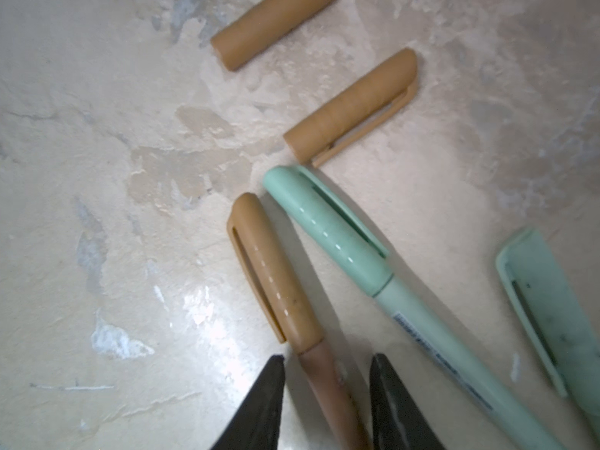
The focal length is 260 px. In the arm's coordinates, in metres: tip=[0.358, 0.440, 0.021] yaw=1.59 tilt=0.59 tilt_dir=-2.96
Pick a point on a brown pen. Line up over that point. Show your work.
Brown pen: pixel (335, 401)
Where the gripper would land: (324, 374)
Offset right in the image ≈ 0.004 m
Offset up in the image ≈ -0.007 m
Image right, in the arm's axes = (cos(yaw), sin(yaw)) = (cos(1.59), sin(1.59)) = (-0.019, 1.000)
Image up, in the arm's axes = (-sin(yaw), cos(yaw)) = (-1.000, -0.019)
Move = offset right × image right + offset up × image up = 0.004 × (-0.019, 1.000) + (-0.007) × (-1.000, -0.019) = (0.007, 0.004) m
Goal = tip + move = (0.358, 0.440) + (0.007, 0.004) = (0.365, 0.444) m
Distance to move = √(0.007² + 0.004²) = 0.008 m
Lined up already (within 0.02 m)? 0.008 < 0.02, so yes
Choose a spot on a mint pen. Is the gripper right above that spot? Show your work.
Mint pen: pixel (421, 318)
Where the gripper would land: (324, 374)
Offset right in the image ≈ 0.033 m
Offset up in the image ≈ 0.020 m
Image right, in the arm's axes = (cos(yaw), sin(yaw)) = (cos(1.59), sin(1.59)) = (-0.019, 1.000)
Image up, in the arm's axes = (-sin(yaw), cos(yaw)) = (-1.000, -0.019)
Move = offset right × image right + offset up × image up = 0.033 × (-0.019, 1.000) + 0.020 × (-1.000, -0.019) = (-0.021, 0.033) m
Goal = tip + move = (0.358, 0.440) + (-0.021, 0.033) = (0.337, 0.473) m
Distance to move = √((-0.021)² + 0.033²) = 0.039 m
Lined up (within 0.02 m)? 0.039 ≥ 0.02, so no
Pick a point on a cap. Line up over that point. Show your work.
Cap: pixel (274, 274)
Where the gripper would land: (324, 374)
Offset right in the image ≈ -0.017 m
Offset up in the image ≈ 0.034 m
Image right, in the arm's axes = (cos(yaw), sin(yaw)) = (cos(1.59), sin(1.59)) = (-0.019, 1.000)
Image up, in the arm's axes = (-sin(yaw), cos(yaw)) = (-1.000, -0.019)
Move = offset right × image right + offset up × image up = -0.017 × (-0.019, 1.000) + 0.034 × (-1.000, -0.019) = (-0.034, -0.018) m
Goal = tip + move = (0.358, 0.440) + (-0.034, -0.018) = (0.324, 0.422) m
Distance to move = √((-0.034)² + (-0.018)²) = 0.038 m
Lined up already (within 0.02 m)? 0.038 ≥ 0.02, so no
